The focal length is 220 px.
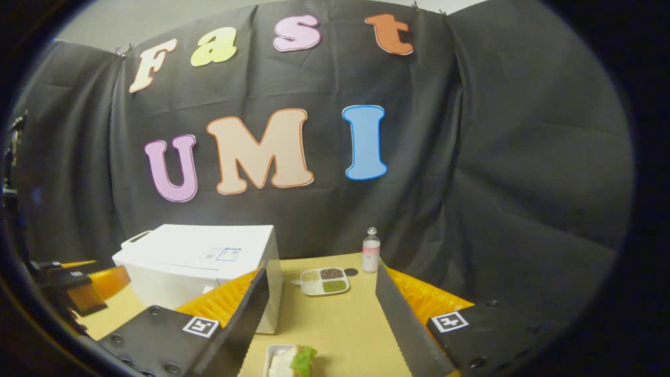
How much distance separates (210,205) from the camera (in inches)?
29.00

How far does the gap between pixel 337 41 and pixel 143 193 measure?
1.137 meters

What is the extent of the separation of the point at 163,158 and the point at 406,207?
1050 mm

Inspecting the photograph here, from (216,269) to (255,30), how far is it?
97.8cm

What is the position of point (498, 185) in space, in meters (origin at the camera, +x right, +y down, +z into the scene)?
(0.569, -0.005, 0.573)

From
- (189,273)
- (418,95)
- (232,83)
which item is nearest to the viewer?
(189,273)

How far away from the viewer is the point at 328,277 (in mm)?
678

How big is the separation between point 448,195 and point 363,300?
0.590 metres

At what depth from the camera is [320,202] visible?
0.793 metres

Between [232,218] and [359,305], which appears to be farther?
[232,218]

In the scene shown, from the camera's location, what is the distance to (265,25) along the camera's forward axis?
60.3 cm

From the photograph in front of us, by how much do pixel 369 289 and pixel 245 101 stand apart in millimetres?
856

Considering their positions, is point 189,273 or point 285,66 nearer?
point 189,273

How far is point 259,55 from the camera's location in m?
0.637

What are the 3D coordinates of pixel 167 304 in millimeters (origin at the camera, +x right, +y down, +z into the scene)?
(-428, 356, 338)

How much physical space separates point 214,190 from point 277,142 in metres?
0.329

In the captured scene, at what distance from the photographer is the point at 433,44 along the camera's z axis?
66.1 cm

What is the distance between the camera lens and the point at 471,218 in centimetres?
69.9

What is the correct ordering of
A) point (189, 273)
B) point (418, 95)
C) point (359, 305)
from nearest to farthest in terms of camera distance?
point (189, 273) → point (359, 305) → point (418, 95)

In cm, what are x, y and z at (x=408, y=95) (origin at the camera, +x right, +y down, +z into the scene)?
(30.0, -41.3, 72.9)

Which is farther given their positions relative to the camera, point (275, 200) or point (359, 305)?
point (275, 200)

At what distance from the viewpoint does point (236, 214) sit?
30.01 inches

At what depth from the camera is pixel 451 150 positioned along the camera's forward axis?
75.4cm
